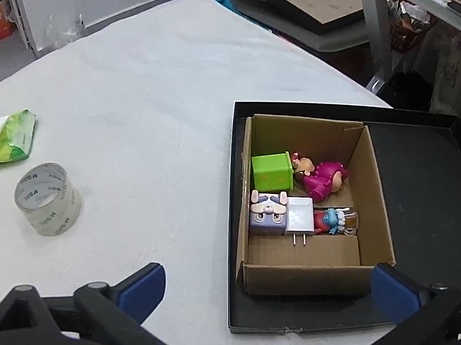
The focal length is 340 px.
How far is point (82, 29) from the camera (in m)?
1.273
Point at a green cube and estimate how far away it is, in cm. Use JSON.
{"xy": [272, 169], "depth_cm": 41.4}
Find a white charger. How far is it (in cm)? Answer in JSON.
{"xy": [299, 212], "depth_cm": 41.3}
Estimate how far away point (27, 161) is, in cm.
45.8
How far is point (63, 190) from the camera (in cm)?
36.9
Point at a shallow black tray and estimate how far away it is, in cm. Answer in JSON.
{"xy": [448, 232], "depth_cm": 44.7}
